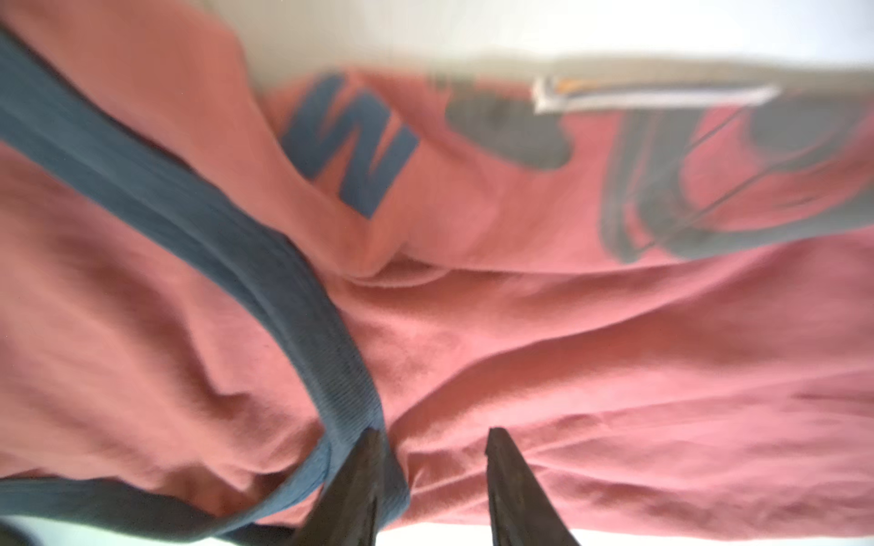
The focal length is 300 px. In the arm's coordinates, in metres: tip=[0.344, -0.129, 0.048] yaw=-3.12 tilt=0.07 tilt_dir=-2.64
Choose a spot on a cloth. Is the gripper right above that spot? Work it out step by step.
Cloth: pixel (602, 283)
Spot straight below the gripper: (428, 375)
Gap right in the picture ~ 0.062 m
Gap up in the picture ~ 0.039 m
Picture right, in the arm's axes = (cos(yaw), sin(yaw)) = (cos(-3.12), sin(-3.12)) = (-1.000, -0.022)
Picture up, in the arm's axes = (-sin(yaw), cos(yaw)) = (0.022, -1.000)
Move = gap right * picture right + gap up * picture up = 0.062 * (-1.000, -0.022) + 0.039 * (0.022, -1.000) = (-0.061, -0.040) m
Target = tip + move = (0.344, -0.129) + (-0.061, -0.040) = (0.283, -0.169) m
Length of the move = sqrt((-0.061)**2 + (-0.040)**2) = 0.073 m
Lined up (within 0.02 m)? 0.073 >= 0.02, so no
